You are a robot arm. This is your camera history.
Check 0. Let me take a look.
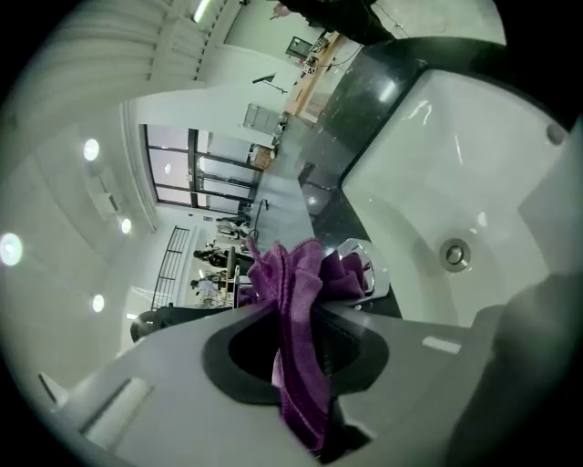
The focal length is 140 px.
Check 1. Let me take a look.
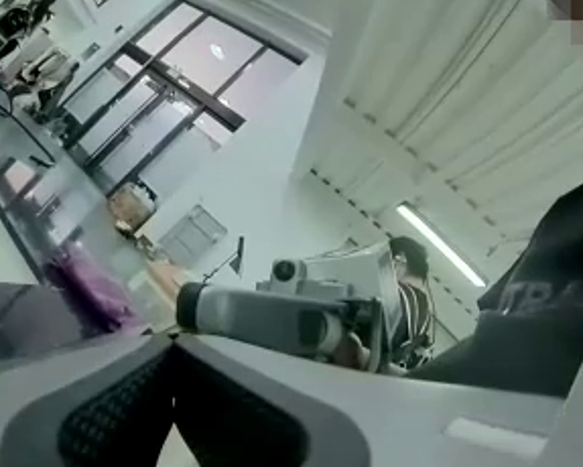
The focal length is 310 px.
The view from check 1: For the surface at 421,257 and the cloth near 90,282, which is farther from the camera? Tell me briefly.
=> The surface at 421,257 is farther.
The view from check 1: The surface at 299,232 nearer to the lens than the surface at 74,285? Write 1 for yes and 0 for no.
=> 0
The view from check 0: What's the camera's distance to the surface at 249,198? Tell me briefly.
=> Close to 18 ft.
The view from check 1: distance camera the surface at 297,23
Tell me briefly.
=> It's about 15 ft away.
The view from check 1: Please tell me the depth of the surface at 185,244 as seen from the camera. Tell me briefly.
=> The depth is 14 ft.
